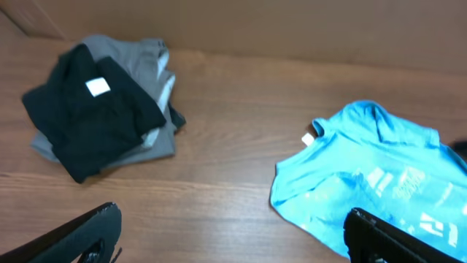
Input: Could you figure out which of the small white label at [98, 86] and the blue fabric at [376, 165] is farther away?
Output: The blue fabric
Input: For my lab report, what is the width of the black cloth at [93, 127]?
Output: 190 millimetres
